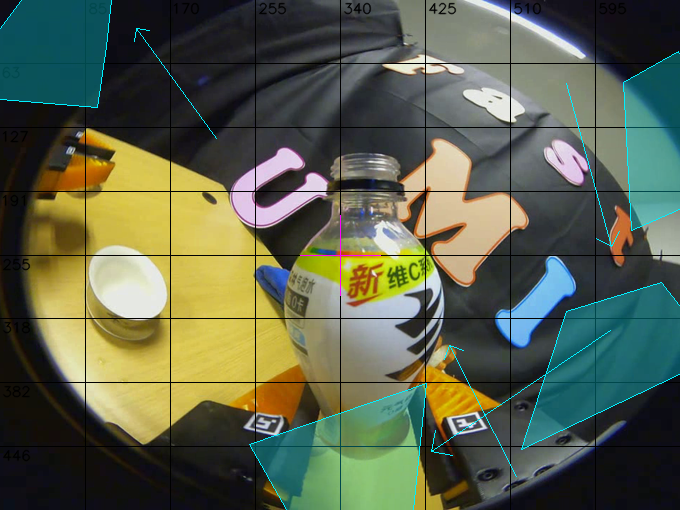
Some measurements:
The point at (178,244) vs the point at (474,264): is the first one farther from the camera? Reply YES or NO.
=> NO
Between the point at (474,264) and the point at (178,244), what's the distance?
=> 25.8 inches
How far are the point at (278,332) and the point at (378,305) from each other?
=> Close to 14.8 inches.
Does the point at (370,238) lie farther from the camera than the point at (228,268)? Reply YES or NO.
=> NO
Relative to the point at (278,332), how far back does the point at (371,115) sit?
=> 8.3 inches more distance.
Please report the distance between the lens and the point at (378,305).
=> It's 2.4 inches away.
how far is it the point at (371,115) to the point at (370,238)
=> Around 28.8 inches, point to point.
